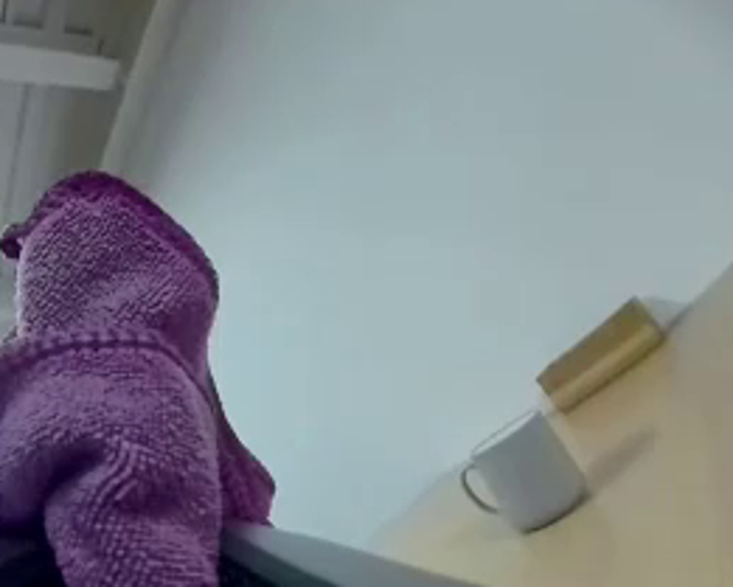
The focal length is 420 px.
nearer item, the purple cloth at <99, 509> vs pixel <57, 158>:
the purple cloth at <99, 509>
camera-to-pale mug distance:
40.2 cm
